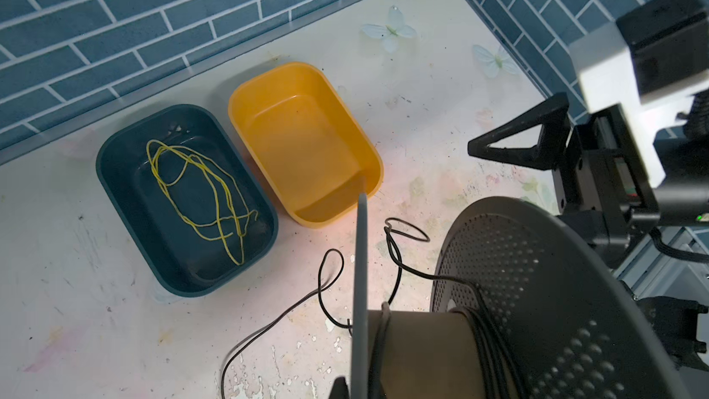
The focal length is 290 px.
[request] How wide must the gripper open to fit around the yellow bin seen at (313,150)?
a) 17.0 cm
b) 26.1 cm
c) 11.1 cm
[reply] a
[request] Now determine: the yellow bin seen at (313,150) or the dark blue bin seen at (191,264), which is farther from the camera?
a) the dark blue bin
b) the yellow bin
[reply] b
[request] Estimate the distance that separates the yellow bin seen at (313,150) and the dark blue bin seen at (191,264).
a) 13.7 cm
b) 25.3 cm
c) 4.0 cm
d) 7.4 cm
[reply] b
